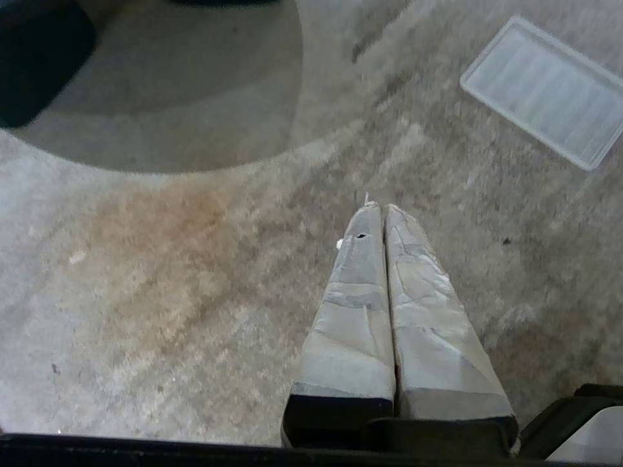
the surface at (x=78, y=145) depth estimate = 76 centimetres.
front-most of the surface at (x=108, y=155), the surface at (x=529, y=219) = The surface at (x=529, y=219).
the surface at (x=272, y=141) depth from viewpoint = 73 centimetres.
